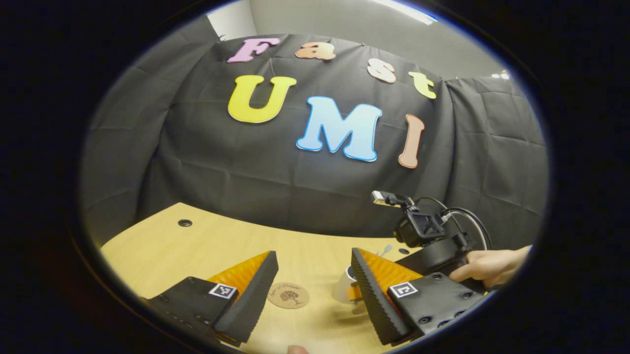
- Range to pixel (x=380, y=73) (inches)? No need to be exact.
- I'd estimate 29 in.
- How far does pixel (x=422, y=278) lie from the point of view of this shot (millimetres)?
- Somewhere near 65 mm.
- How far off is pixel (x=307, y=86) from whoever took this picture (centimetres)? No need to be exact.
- Its depth is about 74 cm.
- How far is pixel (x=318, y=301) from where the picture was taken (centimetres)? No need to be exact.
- Somewhere near 28 cm.
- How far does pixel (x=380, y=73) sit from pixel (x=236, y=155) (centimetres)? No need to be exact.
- Best guess: 108 cm.
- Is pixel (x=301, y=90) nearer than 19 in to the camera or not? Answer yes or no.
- no
